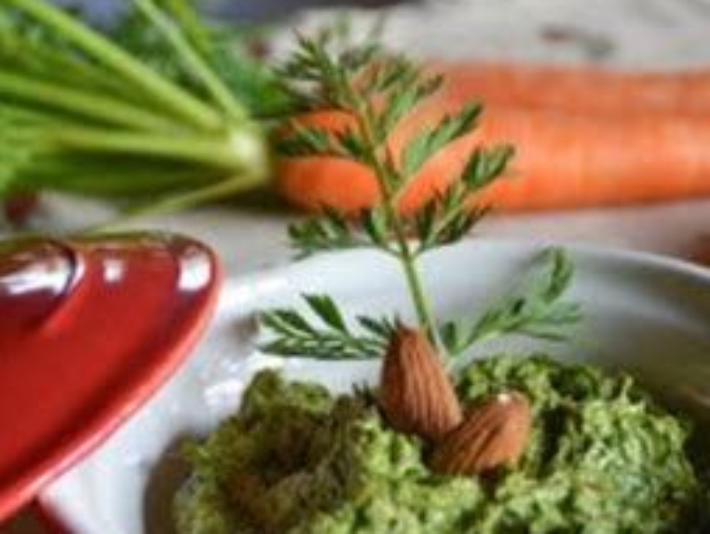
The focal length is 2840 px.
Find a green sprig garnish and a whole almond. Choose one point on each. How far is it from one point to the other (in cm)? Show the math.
Green sprig garnish: at (389, 227), depth ~ 51.4 cm
Whole almond: at (417, 387), depth ~ 45.0 cm
Offset across the image ~ 3.0 cm
Depth offset = 51.4 - 45.0 = 6.4 cm
Total distance = sqrt(offset across the image**2 + depth offset**2) = sqrt(3.0**2 + 6.4**2) = 7.1 cm
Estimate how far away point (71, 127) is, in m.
0.64
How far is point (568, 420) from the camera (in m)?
0.46
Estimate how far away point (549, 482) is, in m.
0.44
